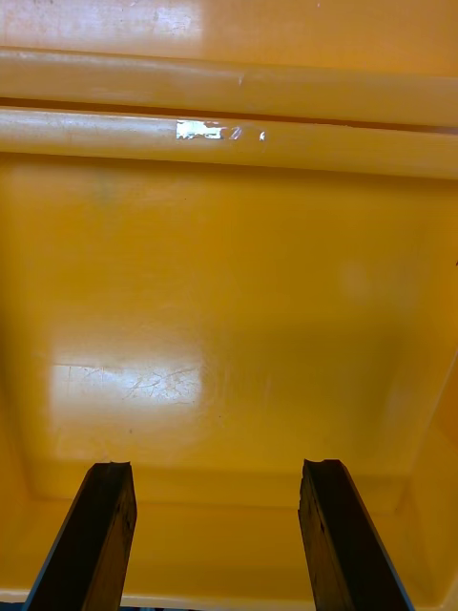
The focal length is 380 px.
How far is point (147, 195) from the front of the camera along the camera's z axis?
203 millimetres

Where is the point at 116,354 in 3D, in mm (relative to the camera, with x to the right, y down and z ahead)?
(-67, 38, 244)

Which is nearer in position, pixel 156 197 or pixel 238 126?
pixel 238 126

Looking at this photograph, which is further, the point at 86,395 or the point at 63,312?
the point at 86,395

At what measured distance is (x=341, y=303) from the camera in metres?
0.228

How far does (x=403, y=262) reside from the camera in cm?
21.7

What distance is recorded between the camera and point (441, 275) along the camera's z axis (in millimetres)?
220

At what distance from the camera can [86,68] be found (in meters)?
0.123

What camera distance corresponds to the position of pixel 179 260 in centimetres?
21.7

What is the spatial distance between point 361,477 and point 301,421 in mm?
78

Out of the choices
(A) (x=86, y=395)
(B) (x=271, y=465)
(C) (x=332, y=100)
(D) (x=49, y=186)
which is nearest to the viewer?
(C) (x=332, y=100)

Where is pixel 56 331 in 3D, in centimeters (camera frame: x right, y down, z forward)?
(-10.4, 2.3, 23.8)

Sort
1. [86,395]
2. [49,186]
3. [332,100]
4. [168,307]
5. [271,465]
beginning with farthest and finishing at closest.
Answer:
[271,465], [86,395], [168,307], [49,186], [332,100]

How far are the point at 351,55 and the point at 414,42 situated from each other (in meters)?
0.029

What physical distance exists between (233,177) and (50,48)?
0.105m

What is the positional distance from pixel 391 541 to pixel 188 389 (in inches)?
8.05

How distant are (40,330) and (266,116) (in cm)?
19.0

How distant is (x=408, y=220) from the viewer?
0.678 feet

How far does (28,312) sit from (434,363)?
0.264 meters

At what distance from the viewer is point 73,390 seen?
257mm

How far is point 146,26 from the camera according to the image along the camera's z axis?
17.1 cm

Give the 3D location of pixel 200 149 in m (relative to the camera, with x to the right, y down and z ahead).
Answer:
(-0.007, -0.052, 0.133)
